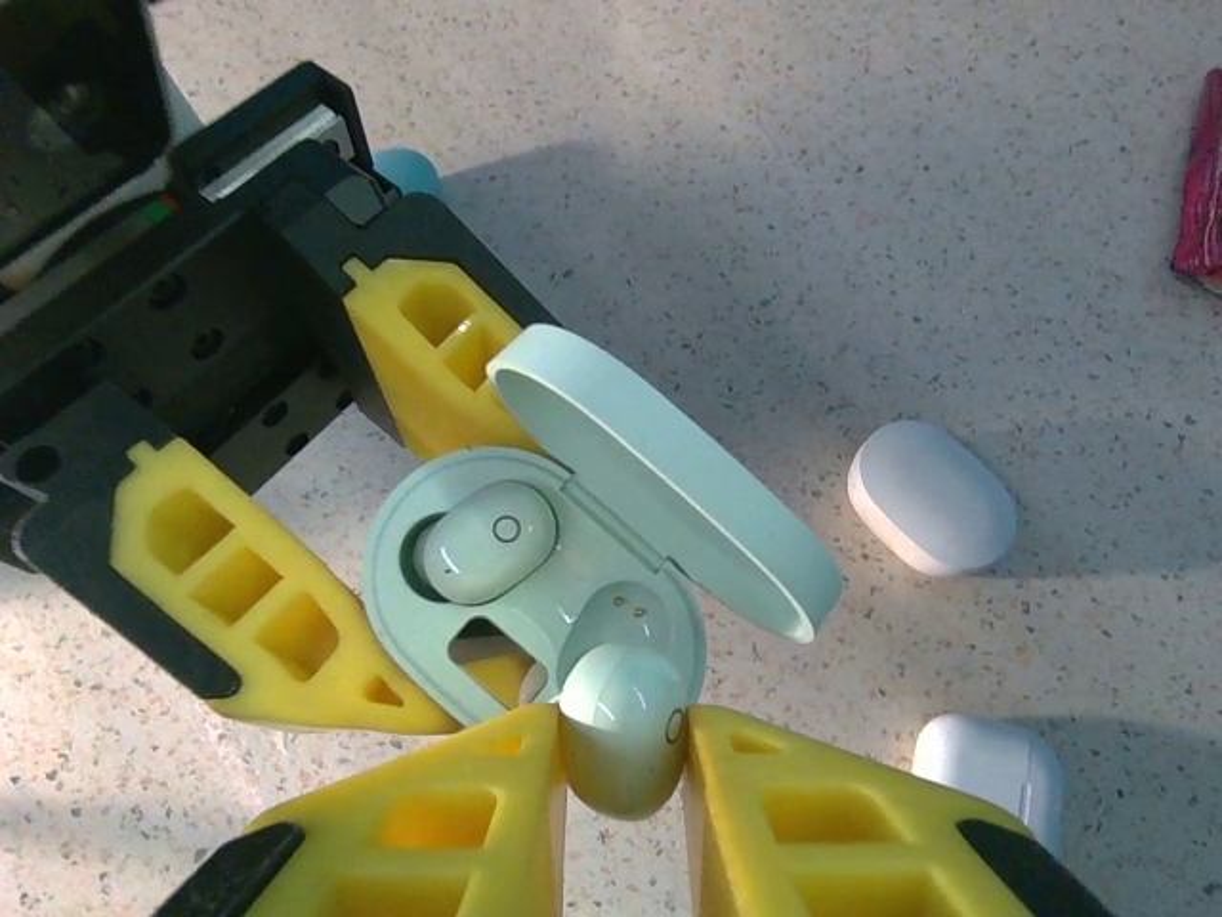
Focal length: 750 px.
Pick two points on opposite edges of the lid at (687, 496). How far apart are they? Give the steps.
Real size ≈ 5.4 cm
Opposite edges: (512, 343), (824, 616)
Size in pixels = sqrt((824 - 512)^2 + (616 - 343)^2) = 415 px
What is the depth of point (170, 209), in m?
0.121
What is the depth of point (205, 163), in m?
0.126
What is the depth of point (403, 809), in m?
0.070
